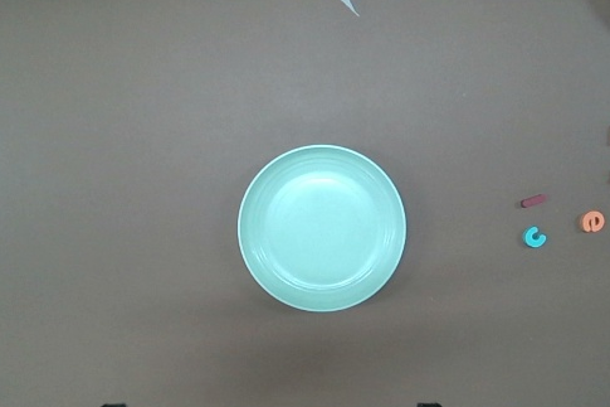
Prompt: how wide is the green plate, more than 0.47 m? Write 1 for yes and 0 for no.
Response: 0

